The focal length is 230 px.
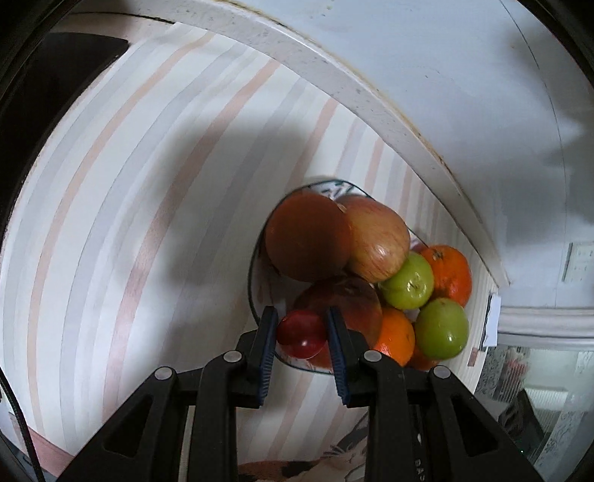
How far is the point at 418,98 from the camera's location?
204 millimetres

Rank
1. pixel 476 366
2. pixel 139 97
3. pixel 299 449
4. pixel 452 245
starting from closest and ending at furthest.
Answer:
pixel 139 97 → pixel 299 449 → pixel 452 245 → pixel 476 366

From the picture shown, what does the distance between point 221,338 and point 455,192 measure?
1.232 ft

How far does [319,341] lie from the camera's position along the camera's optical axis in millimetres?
103

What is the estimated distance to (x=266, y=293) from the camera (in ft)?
0.589

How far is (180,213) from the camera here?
0.156 meters

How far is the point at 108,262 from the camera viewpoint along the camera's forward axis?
126 mm

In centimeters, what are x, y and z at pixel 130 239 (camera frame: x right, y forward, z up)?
(-12.0, 13.6, 0.2)

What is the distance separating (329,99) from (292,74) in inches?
2.08

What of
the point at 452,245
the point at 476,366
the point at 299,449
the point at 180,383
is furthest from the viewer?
the point at 476,366

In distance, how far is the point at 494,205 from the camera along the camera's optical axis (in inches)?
11.33

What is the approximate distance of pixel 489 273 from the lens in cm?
48.0

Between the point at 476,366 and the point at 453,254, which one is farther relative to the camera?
the point at 476,366

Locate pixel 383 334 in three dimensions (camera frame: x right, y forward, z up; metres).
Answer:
(0.073, 0.175, -0.078)

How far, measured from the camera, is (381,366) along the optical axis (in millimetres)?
66

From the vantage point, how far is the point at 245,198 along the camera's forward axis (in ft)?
0.596

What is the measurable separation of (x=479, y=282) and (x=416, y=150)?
0.389 meters

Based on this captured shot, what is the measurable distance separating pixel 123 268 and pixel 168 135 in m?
0.109

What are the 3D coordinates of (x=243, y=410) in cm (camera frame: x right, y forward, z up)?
(-4.7, 15.8, -14.7)

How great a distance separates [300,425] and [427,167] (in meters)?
0.363

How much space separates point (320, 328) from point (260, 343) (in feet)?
0.115

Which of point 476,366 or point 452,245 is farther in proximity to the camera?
point 476,366
